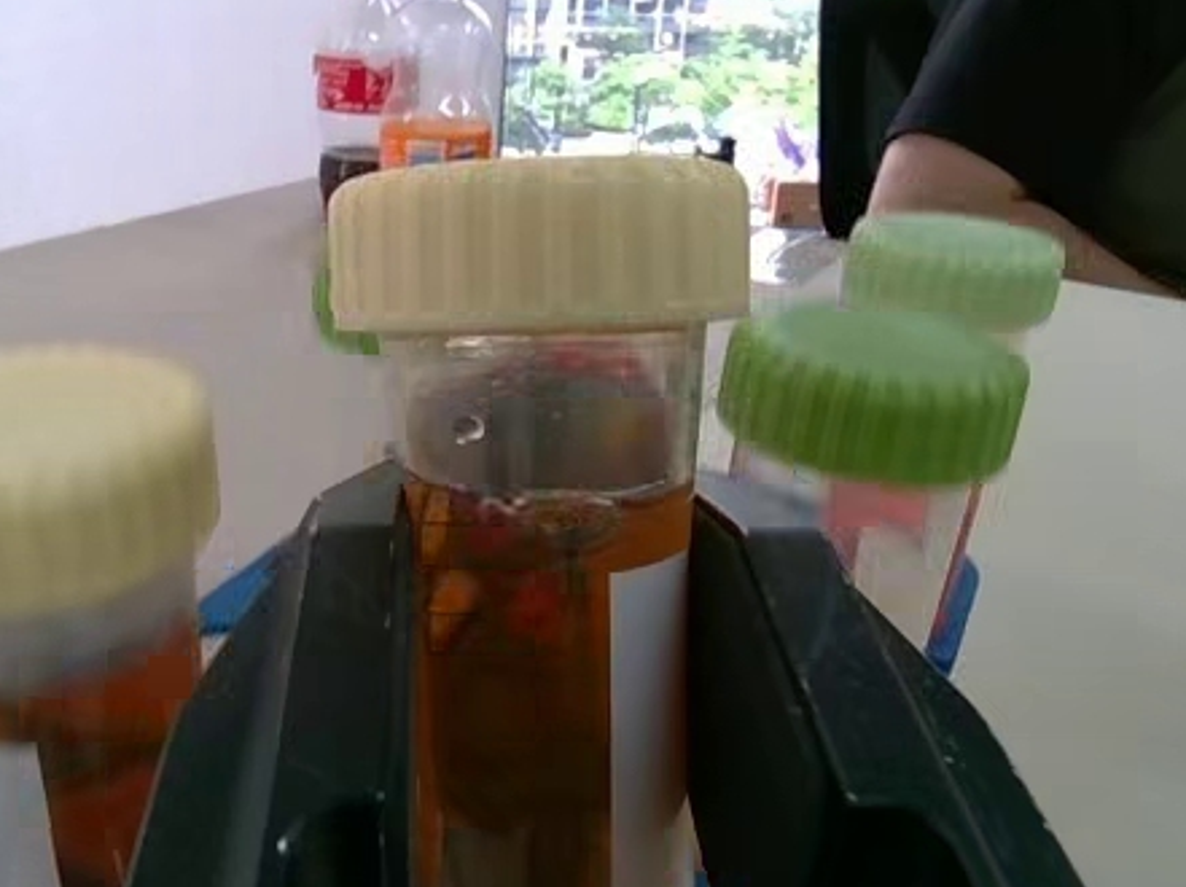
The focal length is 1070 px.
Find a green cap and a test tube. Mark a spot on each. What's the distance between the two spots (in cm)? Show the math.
Green cap: at (899, 399), depth ≈ 12.3 cm
Test tube: at (28, 487), depth ≈ 9.1 cm
Difference in the image plane ≈ 8.9 cm
Depth difference = 12.3 - 9.1 = 3.2 cm
Straight-line distance = sqrt(difference in the image plane^2 + depth difference^2) = sqrt(8.9^2 + 3.2^2) = 9.5 cm
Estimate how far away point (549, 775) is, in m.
0.081
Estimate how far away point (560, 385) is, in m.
0.077
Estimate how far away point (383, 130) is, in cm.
60.3
